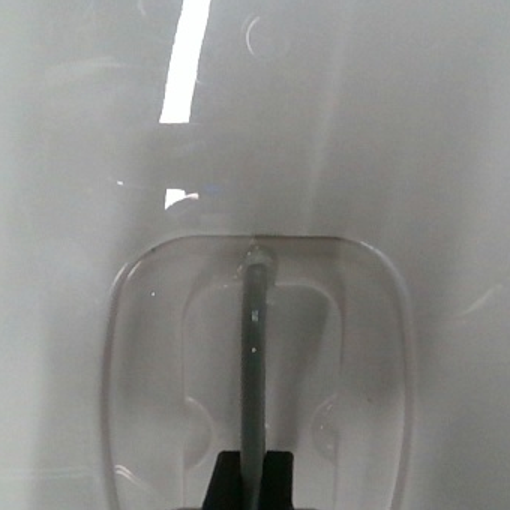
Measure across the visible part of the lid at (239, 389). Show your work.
Actual size ≈ 11.3 cm
Edge pixels: (104, 389), (408, 389)
Apparent size = 408 − 104 = 304 px
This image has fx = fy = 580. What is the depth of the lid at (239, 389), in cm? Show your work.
Distance = focal length × actual size ÷ apparent size = 580 × 11.3 ÷ 304 = 21.6 cm
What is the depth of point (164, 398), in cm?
20.7
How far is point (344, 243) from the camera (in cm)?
22.0
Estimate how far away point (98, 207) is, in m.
0.20
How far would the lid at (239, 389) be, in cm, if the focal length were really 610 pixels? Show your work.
Distance = focal length × actual size ÷ apparent size = 610 × 11.3 ÷ 304 = 22.7 cm
